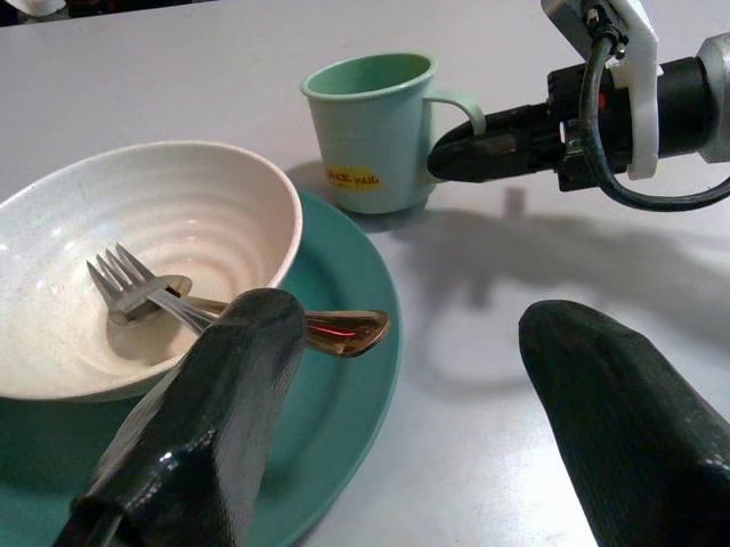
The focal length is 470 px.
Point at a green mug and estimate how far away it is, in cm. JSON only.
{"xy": [371, 101], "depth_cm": 24.5}
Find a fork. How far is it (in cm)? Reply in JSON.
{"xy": [128, 285], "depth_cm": 23.2}
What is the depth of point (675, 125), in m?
0.212
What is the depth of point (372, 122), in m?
0.252
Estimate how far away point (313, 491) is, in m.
0.165
